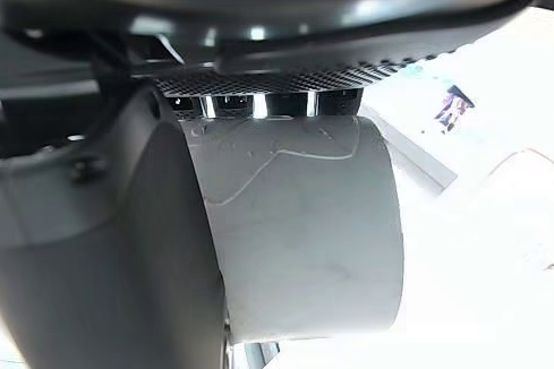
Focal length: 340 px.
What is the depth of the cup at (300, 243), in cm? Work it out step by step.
Real size ≈ 6.0 cm
Endpoints: (286, 119), (312, 336)
Size in the image = sqrt((312 - 286)^2 + (336 - 119)^2) = 219 px
Distance = focal length * real size / size in the image = 340 * 6.0 / 219 = 9.3 cm
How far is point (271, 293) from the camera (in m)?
0.088
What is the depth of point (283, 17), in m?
0.049
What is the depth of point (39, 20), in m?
0.047
